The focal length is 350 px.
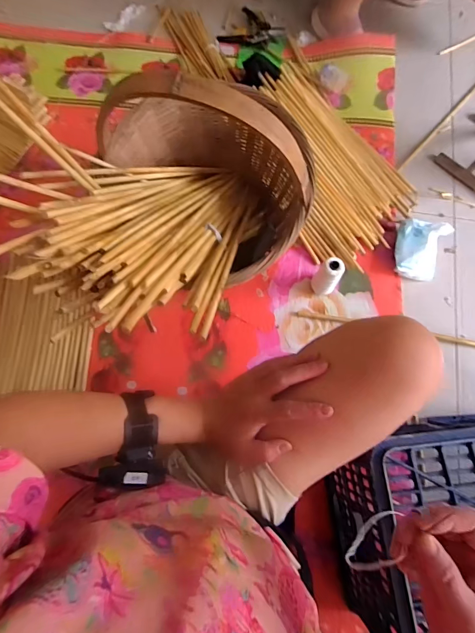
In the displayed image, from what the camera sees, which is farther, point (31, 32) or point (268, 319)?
point (31, 32)

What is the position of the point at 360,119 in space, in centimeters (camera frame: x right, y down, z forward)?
(34.9, -56.1, 99.5)

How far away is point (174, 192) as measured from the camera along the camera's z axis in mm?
723

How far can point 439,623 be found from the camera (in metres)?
0.263

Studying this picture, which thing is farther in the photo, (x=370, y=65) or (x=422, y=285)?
(x=370, y=65)

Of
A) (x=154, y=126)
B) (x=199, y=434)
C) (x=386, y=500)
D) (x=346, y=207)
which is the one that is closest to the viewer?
(x=199, y=434)

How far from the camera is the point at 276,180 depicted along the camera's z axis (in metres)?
0.823

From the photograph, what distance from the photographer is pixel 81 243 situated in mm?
491

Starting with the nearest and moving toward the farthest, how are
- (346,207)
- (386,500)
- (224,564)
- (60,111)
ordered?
(224,564) → (386,500) → (346,207) → (60,111)

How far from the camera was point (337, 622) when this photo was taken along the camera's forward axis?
66.6 centimetres

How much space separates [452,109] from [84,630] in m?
1.359

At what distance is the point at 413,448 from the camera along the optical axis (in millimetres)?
486

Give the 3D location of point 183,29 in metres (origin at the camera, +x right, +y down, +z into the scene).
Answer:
(-0.164, -0.880, 1.071)

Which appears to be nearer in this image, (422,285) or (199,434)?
(199,434)

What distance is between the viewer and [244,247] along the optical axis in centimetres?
87.4

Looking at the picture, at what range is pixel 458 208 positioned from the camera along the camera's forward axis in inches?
36.58

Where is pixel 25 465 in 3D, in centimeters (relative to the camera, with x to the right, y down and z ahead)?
(-12.5, 8.8, 20.6)

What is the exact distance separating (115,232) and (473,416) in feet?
2.721

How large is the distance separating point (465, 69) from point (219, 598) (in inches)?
57.22

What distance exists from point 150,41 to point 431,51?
2.934 feet

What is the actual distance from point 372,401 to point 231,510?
194mm

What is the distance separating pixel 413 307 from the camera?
2.768ft

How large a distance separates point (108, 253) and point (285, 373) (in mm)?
305
